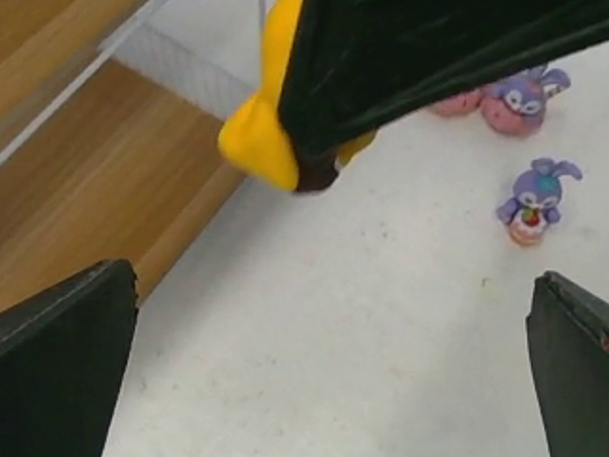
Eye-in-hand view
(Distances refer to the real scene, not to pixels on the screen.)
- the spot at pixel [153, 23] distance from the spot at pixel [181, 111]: 11.2 centimetres.
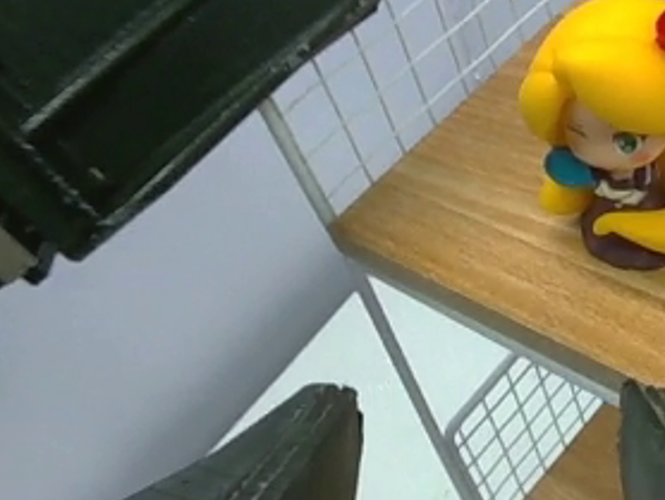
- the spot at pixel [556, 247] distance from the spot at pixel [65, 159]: 9.9 centimetres.
